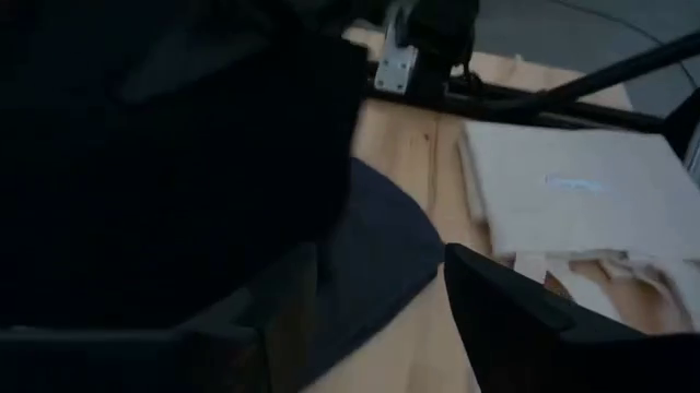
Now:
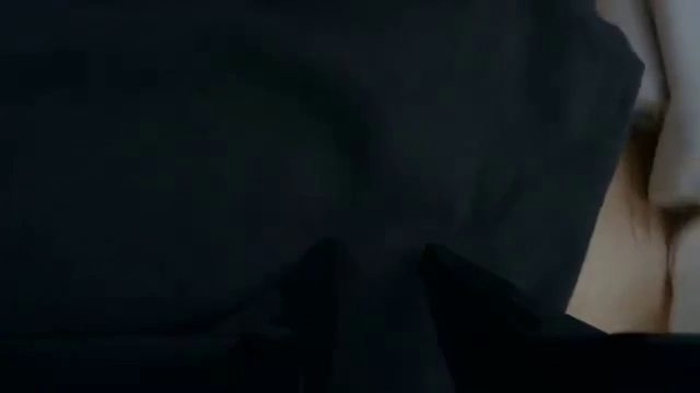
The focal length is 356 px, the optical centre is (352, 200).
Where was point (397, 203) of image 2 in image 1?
[374, 275]
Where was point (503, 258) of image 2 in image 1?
[418, 289]
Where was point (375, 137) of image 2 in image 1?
[365, 255]
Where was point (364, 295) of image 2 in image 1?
[366, 304]
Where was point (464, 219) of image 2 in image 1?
[400, 277]
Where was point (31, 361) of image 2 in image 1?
on the gripper
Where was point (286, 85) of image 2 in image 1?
[336, 245]
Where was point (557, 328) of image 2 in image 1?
on the gripper
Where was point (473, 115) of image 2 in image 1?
[401, 240]
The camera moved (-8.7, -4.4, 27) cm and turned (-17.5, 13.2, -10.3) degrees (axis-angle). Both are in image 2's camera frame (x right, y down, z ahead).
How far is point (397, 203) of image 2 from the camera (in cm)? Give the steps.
In image 1: (374, 275)
Lens distortion: small
Without the rotation = (374, 275) rotated by (17.5, -13.2, 10.3) degrees = (288, 161)
Parallax in x = 288 − 397 = -109 px
Pixels from centre = 288 − 352 = -64 px
Depth = (focal length × move right − pixels from centre × move ahead) ÷ parallax = (356 × (-8.7) − (-64) × 27) ÷ (-109) = (-3097.2 − (-1728)) ÷ (-109) = -1369.2 ÷ (-109) = 12.6 cm
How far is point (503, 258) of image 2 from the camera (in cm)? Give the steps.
In image 1: (418, 289)
Lens distortion: small
Without the rotation = (418, 289) rotated by (17.5, -13.2, 10.3) degrees = (328, 181)
Parallax in x = 328 − 503 = -175 px
Pixels from centre = 328 − 352 = -24 px
Depth = (focal length × move right − pixels from centre × move ahead) ÷ parallax = (356 × (-8.7) − (-24) × 27) ÷ (-175) = (-3097.2 − (-648)) ÷ (-175) = -2449.2 ÷ (-175) = 14.0 cm
